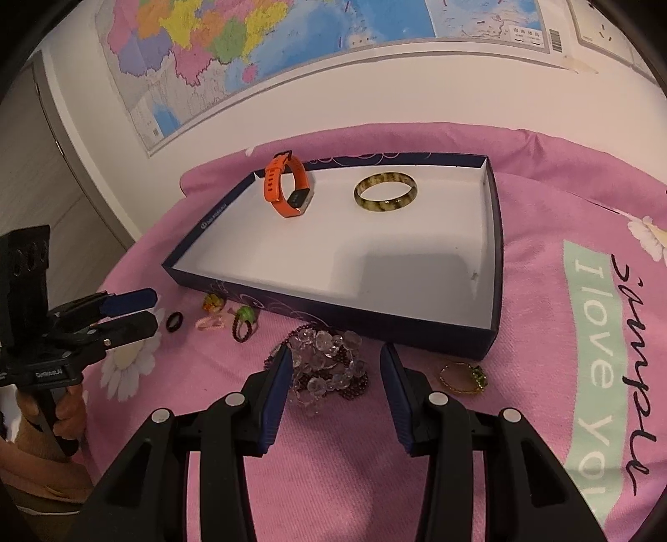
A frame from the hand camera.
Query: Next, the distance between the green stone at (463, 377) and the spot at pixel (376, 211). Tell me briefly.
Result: 0.160 meters
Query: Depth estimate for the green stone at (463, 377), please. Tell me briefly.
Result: Its depth is about 0.114 meters.
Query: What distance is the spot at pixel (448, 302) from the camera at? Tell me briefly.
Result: The camera is 0.145 meters from the spot at pixel (448, 302).
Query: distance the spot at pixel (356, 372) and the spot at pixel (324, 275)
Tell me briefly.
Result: Straight line: 0.083 meters.
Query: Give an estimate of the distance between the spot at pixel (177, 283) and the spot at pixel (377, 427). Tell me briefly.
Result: Around 0.252 meters.
